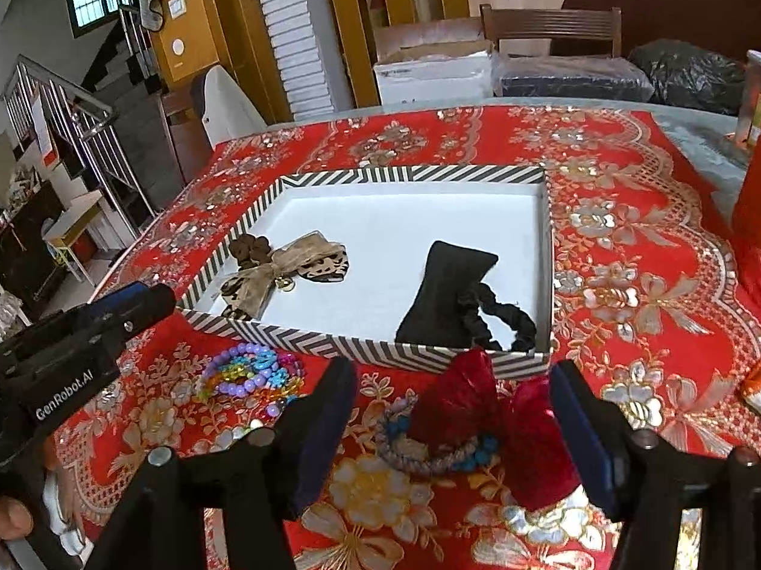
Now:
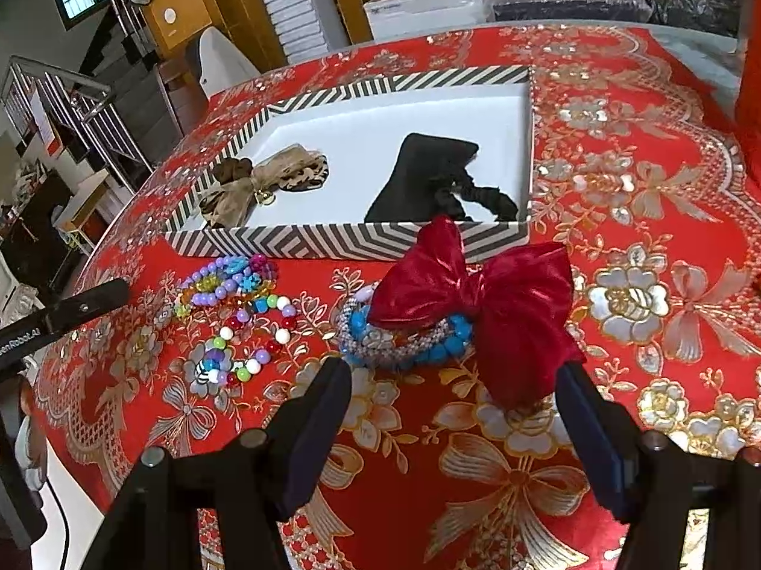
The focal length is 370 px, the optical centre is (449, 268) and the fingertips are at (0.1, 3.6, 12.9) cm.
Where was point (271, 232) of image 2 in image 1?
[303, 336]
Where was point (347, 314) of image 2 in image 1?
[383, 425]
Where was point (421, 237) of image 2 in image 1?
[454, 362]
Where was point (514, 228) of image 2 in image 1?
[538, 358]
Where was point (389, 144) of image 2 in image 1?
[408, 240]
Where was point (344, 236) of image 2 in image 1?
[377, 350]
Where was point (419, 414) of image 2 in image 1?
[452, 513]
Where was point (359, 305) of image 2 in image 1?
[392, 415]
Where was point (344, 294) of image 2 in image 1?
[376, 400]
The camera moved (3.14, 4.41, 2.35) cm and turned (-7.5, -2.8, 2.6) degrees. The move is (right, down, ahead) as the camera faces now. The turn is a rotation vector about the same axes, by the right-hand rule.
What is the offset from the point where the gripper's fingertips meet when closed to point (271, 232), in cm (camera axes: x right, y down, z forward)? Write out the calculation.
Match in image 1: (303, 336)
Lens distortion: too large to triangulate
Depth by eye: about 23.1 cm
Right of the camera: about -12.2 cm
Down from the camera: about -2.5 cm
From the fingertips = (right, down, depth) - fingertips = (-12.2, -2.5, 23.1) - (0.1, 3.6, 12.9) = (-12.3, -6.1, 10.2) cm
If I closed now, would that point be between the fingertips? no
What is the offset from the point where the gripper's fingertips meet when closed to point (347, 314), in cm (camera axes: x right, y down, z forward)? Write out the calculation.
Match in image 1: (383, 425)
Lens distortion: small
Corrected for the turn = (383, 425) rotated by (7.5, 2.8, -2.6) degrees = (410, 372)
Parallax in x = 410 - 347 = 63 px
Pixels from centre = 410 - 449 = -39 px
Depth = (focal length * move right - pixels from centre * move ahead) / parallax = (370 * 3.14 - (-39) * 2.35) / 63 = (1161.8 - (-91.65)) / 63 = 1253.45 / 63 = 19.9 cm
Right of the camera: about -5.7 cm
Down from the camera: about 2.5 cm
From the fingertips = (right, down, depth) - fingertips = (-5.7, 2.5, 19.9) - (0.1, 3.6, 12.9) = (-5.8, -1.1, 7.0) cm
If I closed now, would that point be between the fingertips? no
